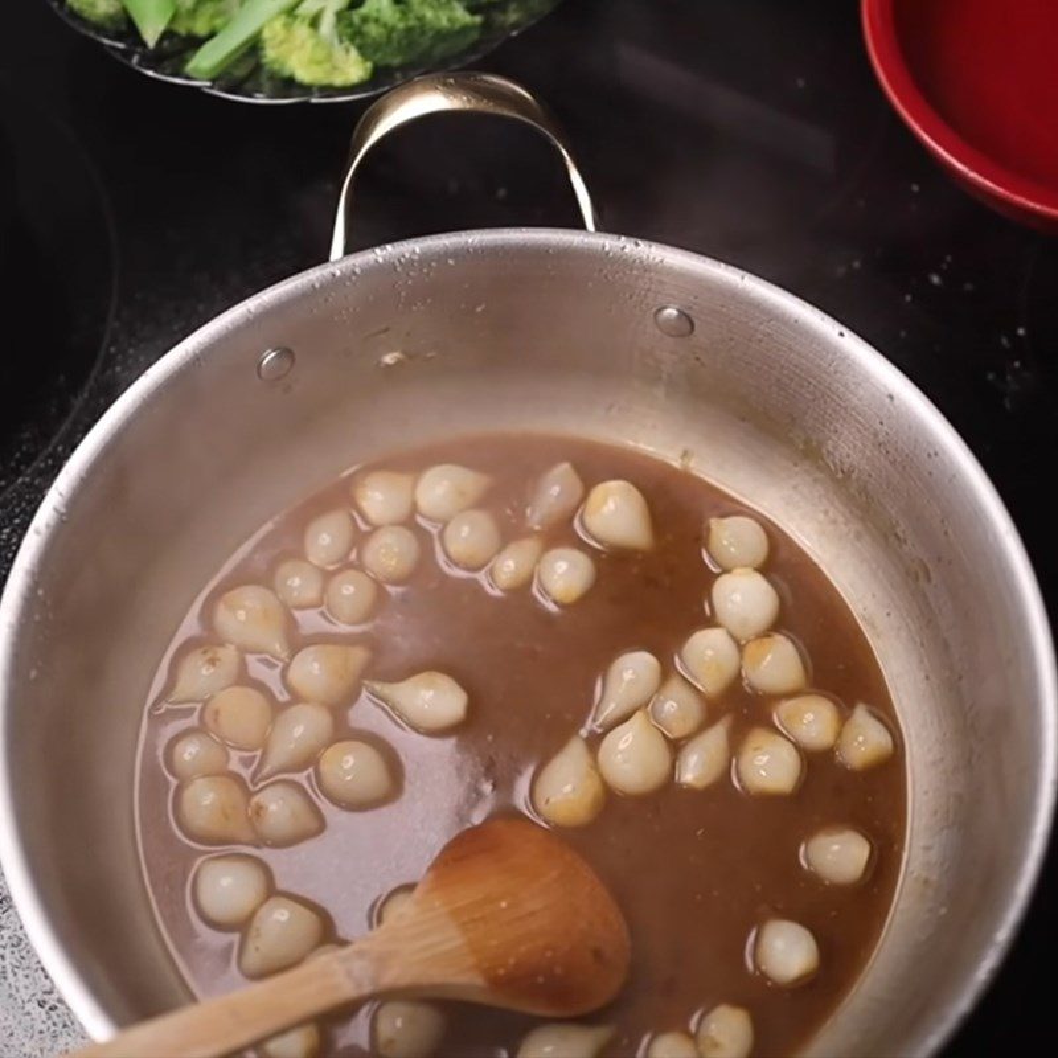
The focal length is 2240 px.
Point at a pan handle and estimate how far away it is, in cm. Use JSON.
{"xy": [442, 102], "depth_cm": 79.9}
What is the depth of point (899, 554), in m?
0.83
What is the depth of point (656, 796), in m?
0.80
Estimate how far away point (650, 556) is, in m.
0.85
